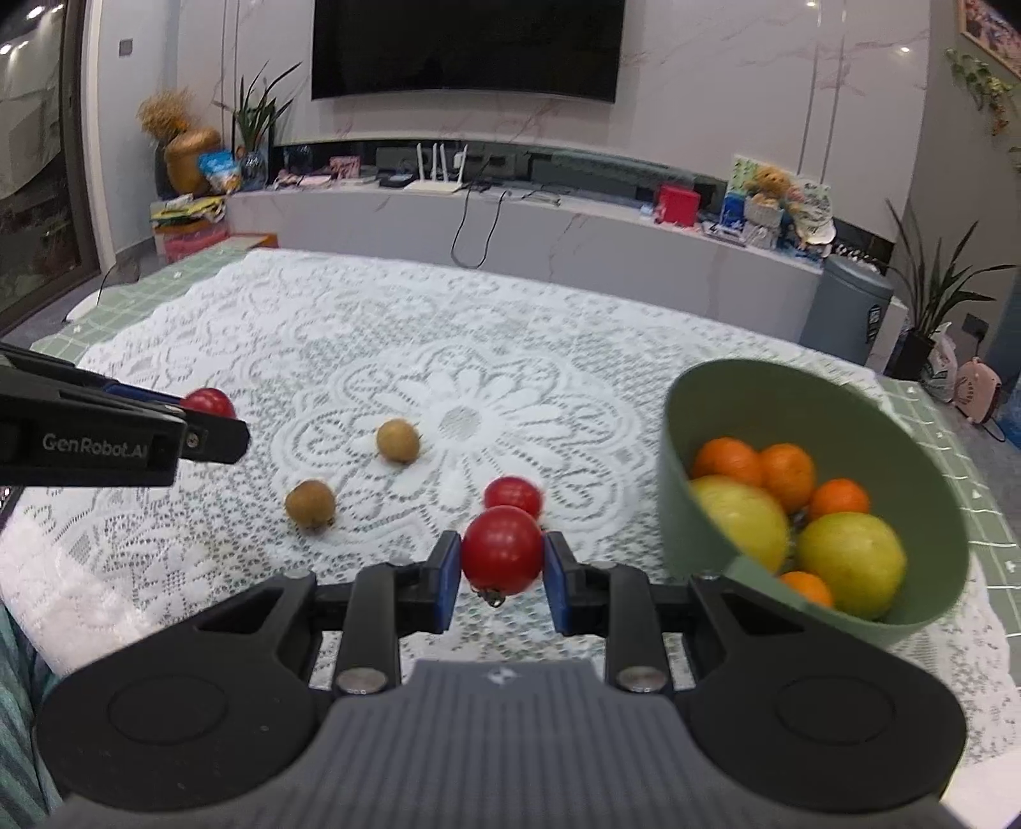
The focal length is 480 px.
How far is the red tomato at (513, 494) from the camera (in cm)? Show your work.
Actual size ≈ 3.1 cm
Edge pixels: (486, 489), (542, 501)
Apparent size = √((542 - 486)² + (501 - 489)²) = 57 px
Distance = focal length · actual size / apparent size = 480 · 3.1 / 57 = 26.1 cm
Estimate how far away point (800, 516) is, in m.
0.271
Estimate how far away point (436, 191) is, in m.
1.512
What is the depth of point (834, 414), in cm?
26.1
